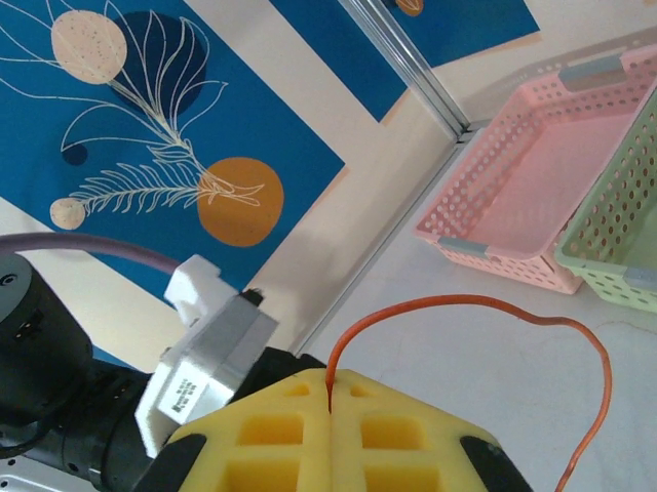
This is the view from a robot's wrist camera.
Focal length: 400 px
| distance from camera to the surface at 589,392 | 348 millimeters |
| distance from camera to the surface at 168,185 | 680 millimeters |
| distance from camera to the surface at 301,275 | 799 millimeters |
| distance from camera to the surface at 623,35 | 493 millimeters |
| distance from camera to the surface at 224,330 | 152 millimeters |
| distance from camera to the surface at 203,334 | 147 millimeters |
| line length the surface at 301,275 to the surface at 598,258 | 520 millimeters |
